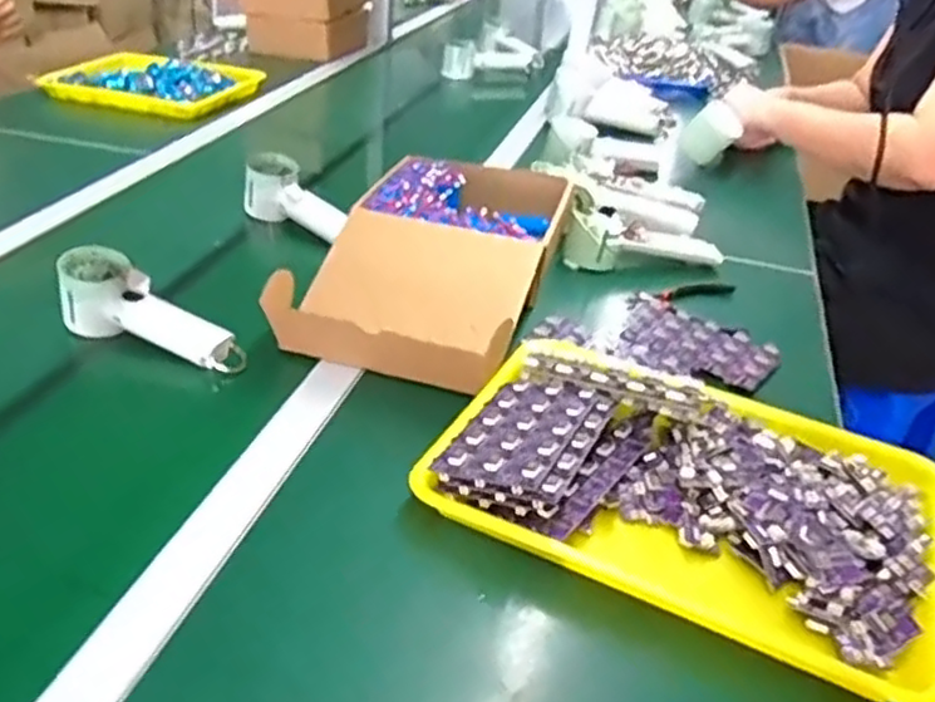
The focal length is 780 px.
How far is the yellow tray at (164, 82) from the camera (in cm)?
146.9
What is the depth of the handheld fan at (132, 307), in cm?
74.8
